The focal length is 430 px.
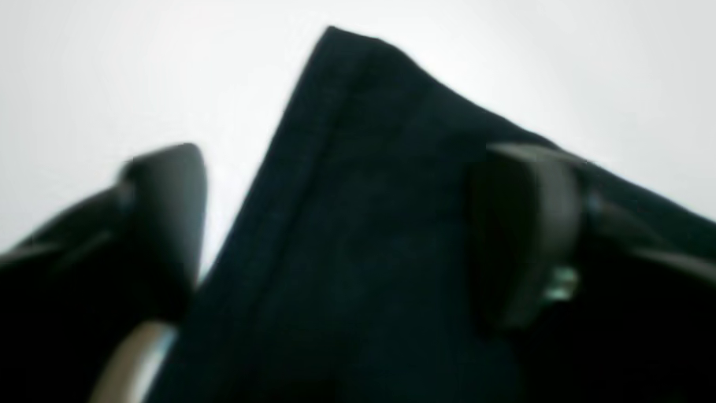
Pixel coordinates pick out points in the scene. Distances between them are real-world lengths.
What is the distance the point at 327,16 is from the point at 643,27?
10.7 cm

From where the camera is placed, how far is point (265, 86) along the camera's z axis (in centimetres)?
13.7

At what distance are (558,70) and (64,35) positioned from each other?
16.1cm

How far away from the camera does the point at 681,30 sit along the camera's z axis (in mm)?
147

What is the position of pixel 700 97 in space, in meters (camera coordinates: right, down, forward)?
(0.114, -0.035, 0.145)

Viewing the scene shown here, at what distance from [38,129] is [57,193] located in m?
0.020

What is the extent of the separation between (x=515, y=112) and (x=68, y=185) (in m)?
0.144

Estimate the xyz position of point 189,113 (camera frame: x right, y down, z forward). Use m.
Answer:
(-0.053, -0.028, 0.133)

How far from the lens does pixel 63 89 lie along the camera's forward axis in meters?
0.127

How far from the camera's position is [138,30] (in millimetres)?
133

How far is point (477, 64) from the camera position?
0.147m

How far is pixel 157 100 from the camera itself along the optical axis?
0.132 m

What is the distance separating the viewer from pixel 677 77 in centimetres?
14.5

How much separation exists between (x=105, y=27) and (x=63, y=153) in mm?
42

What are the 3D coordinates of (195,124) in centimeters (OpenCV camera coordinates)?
(-5.1, -2.4, 13.3)

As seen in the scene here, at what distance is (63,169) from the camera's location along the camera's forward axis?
0.409 ft

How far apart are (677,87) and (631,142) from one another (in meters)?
0.024

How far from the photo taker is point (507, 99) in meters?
0.148
